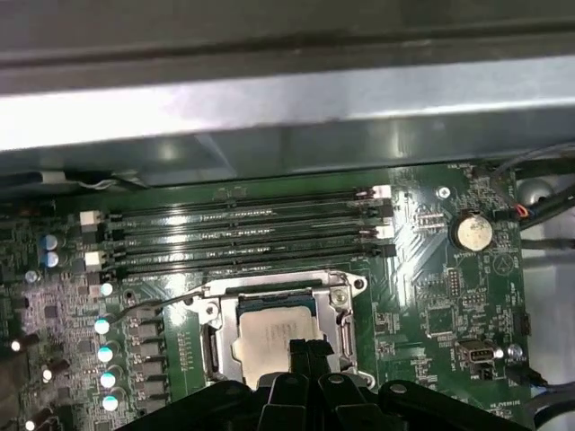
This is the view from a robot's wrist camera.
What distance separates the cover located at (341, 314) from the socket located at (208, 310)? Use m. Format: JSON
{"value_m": 0.072}
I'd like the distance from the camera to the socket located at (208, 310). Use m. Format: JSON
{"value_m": 0.191}
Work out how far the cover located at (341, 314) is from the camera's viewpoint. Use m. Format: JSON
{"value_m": 0.194}
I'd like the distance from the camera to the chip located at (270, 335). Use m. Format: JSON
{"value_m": 0.189}
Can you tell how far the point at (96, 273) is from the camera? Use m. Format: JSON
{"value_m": 0.174}
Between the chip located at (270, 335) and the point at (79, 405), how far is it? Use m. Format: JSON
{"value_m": 0.113}
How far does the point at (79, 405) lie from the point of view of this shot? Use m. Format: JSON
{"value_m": 0.193}
